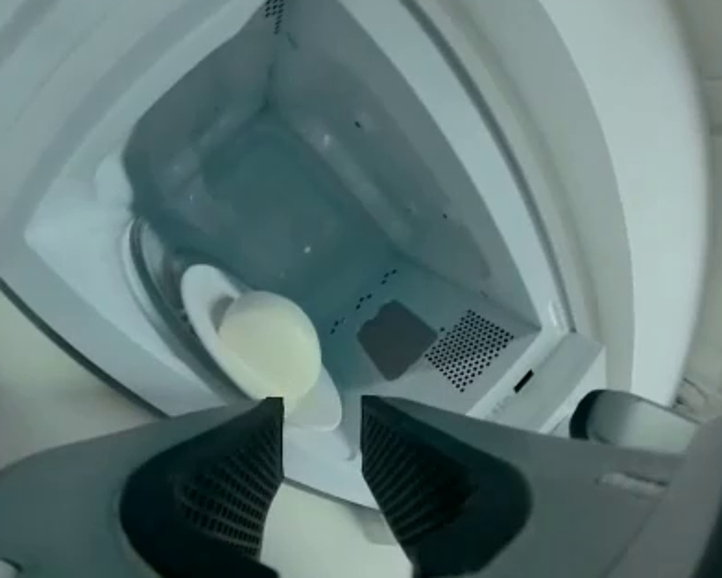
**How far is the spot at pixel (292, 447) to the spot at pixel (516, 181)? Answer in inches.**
About 8in, straight-line.

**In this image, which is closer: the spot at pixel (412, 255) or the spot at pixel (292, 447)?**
The closer one is the spot at pixel (292, 447).

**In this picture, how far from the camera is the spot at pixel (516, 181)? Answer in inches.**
Roughly 6in from the viewpoint.

